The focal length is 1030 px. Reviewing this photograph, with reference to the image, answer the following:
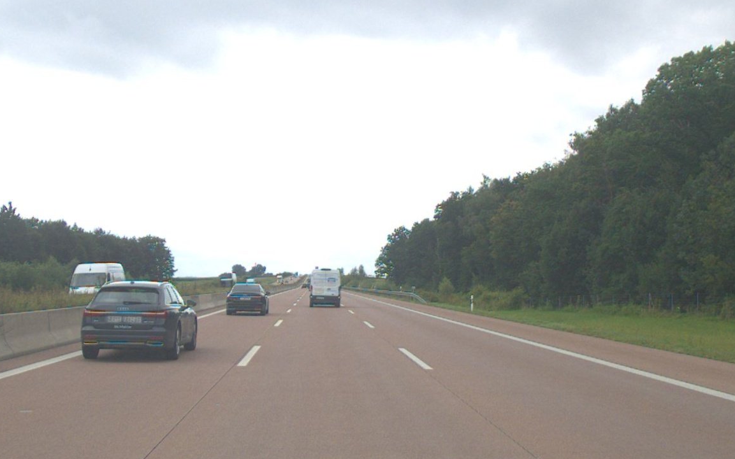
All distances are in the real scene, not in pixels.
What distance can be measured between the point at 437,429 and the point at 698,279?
68.4 m

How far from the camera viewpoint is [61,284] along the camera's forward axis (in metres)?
27.1

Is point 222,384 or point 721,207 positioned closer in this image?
point 222,384

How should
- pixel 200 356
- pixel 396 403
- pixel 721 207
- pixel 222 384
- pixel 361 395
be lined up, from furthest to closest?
pixel 721 207
pixel 200 356
pixel 222 384
pixel 361 395
pixel 396 403

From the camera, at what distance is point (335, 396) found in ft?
46.0

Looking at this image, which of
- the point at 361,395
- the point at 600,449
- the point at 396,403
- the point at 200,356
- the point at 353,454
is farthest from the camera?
the point at 200,356

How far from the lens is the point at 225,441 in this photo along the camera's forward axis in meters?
9.91

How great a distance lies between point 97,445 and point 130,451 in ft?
1.51

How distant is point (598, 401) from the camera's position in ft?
46.1

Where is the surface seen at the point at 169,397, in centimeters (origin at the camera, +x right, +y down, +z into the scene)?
(-266, 216, 1370)

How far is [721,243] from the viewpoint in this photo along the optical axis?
70802mm

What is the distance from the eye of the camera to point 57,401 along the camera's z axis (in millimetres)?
12867

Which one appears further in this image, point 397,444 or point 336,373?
point 336,373

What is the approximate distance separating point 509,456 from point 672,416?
3802 millimetres

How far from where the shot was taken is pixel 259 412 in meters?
12.2

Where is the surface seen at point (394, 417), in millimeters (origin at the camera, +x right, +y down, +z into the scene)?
(311, 2083, 11837)

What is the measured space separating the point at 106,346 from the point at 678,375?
997 cm

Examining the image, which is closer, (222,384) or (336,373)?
(222,384)

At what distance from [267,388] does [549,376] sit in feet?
17.5

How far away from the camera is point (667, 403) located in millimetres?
13824

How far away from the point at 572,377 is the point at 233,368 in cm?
601

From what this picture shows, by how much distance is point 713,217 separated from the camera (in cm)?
7091

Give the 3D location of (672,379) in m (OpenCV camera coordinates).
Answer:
(5.17, 2.43, 17.47)
